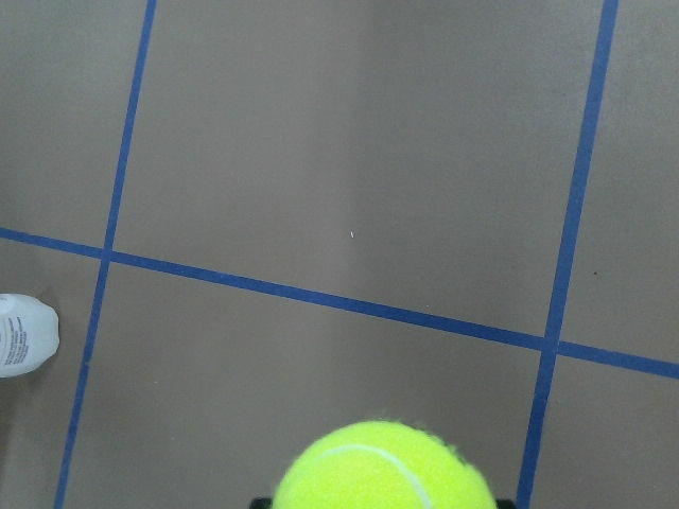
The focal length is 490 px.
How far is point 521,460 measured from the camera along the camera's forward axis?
0.355 meters

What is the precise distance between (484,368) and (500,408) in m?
0.031

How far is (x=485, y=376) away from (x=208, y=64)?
0.362m

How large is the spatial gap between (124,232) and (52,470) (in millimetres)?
238

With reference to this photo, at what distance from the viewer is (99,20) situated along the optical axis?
1.600 ft

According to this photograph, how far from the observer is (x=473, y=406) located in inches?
14.45

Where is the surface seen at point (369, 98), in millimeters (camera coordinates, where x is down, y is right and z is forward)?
(-128, 25, 406)

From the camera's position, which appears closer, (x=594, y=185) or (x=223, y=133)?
(x=594, y=185)

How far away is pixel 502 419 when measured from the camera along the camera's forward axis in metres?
0.361

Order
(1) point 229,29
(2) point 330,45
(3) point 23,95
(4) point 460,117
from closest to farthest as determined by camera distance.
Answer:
1. (4) point 460,117
2. (2) point 330,45
3. (1) point 229,29
4. (3) point 23,95

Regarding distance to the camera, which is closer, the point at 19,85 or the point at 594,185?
the point at 594,185

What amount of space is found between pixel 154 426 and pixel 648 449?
0.393 meters

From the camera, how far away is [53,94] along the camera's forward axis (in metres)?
0.498

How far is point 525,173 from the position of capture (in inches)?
14.49

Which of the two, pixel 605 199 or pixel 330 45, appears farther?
pixel 330 45

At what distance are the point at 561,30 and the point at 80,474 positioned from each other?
1.850ft

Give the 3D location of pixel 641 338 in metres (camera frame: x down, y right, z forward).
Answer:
(0.060, 0.210, 0.340)

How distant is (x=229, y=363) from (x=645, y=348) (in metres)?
0.320

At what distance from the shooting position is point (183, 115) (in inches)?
17.85

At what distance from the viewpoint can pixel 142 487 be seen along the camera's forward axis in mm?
438

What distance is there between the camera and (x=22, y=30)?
51.5cm

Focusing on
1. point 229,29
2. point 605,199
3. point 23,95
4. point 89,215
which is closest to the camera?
point 605,199

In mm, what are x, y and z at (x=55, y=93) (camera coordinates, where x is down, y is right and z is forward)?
(-162, -289, 497)
